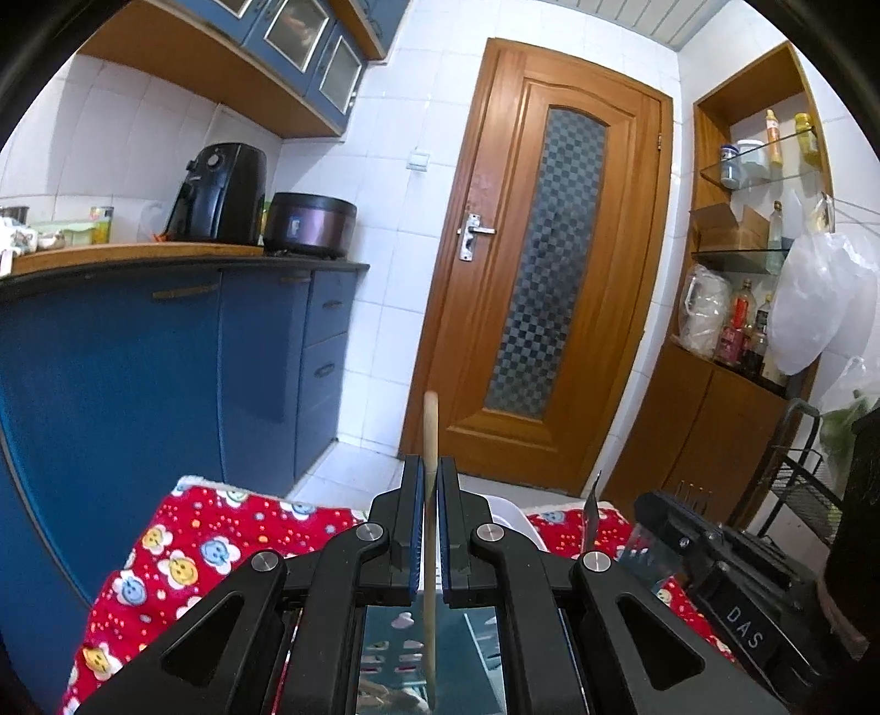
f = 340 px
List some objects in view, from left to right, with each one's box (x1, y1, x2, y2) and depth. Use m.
- black air fryer: [166, 142, 266, 245], 0.610 m
- black air fryer: [263, 193, 357, 258], 0.957 m
- wooden door: [403, 40, 671, 493], 1.178 m
- white plastic bag: [679, 265, 730, 358], 0.862 m

